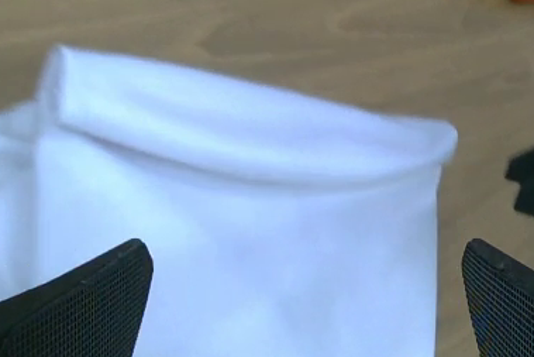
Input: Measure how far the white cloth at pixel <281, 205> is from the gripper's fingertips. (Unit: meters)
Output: 0.150 m.
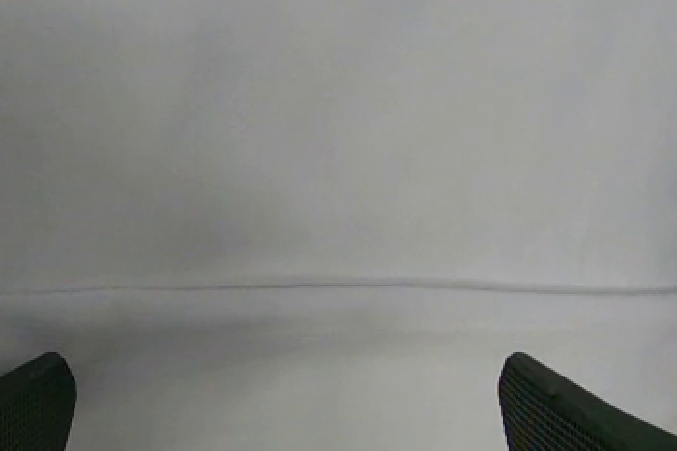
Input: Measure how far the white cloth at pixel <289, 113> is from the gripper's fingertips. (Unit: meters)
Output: 0.059 m.
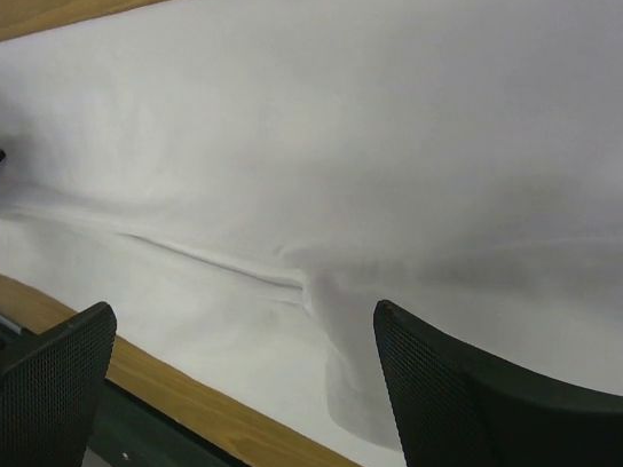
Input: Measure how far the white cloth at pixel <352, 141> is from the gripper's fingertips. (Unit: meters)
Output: 0.082 m.
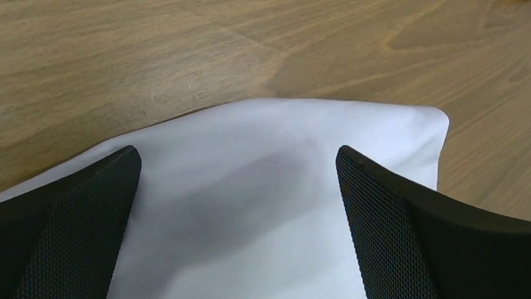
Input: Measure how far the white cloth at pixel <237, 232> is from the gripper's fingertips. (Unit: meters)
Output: 0.039 m.
